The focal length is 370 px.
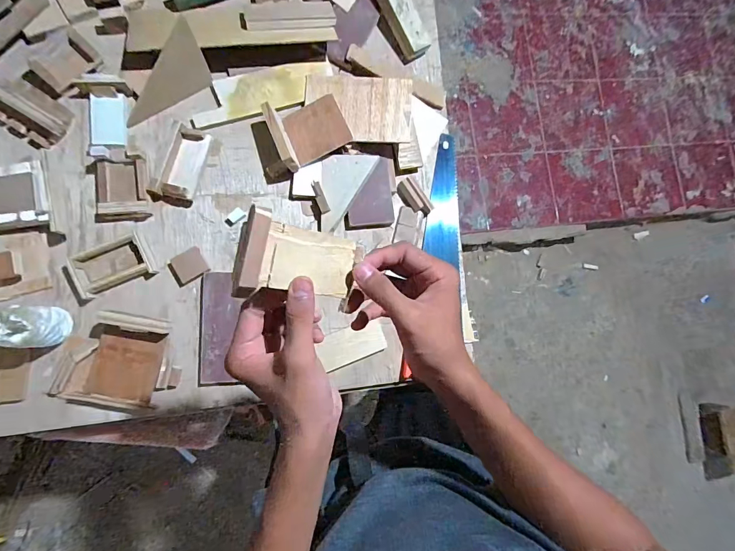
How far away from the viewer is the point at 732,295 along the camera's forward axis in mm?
1677

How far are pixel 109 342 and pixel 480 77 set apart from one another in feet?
5.072

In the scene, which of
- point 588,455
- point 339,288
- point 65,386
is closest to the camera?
point 339,288

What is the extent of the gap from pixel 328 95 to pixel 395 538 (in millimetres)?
710

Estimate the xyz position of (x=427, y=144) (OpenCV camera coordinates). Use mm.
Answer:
(123, -271, 771)

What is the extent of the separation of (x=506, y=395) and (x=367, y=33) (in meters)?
1.356

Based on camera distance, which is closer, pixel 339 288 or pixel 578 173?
pixel 339 288

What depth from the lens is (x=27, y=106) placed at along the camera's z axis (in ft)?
2.080

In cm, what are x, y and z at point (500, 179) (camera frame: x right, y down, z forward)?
(52.2, -37.7, 146.2)

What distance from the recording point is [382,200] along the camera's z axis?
0.732m

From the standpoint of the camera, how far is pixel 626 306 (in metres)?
1.640

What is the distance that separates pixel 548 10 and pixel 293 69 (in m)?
1.483

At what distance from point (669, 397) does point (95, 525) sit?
2.242 m

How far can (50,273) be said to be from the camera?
629mm

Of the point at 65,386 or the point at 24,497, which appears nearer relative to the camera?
the point at 65,386

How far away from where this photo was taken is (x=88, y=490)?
4.178ft

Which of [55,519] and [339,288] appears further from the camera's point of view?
[55,519]

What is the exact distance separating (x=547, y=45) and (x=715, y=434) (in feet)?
5.730

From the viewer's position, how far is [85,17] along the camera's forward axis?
66.4cm

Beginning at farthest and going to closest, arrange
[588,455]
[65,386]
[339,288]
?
[588,455] → [65,386] → [339,288]

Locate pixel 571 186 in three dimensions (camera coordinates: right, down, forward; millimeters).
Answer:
(836, -365, 1532)

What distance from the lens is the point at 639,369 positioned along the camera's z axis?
62.27 inches

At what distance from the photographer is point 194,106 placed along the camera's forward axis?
0.699m
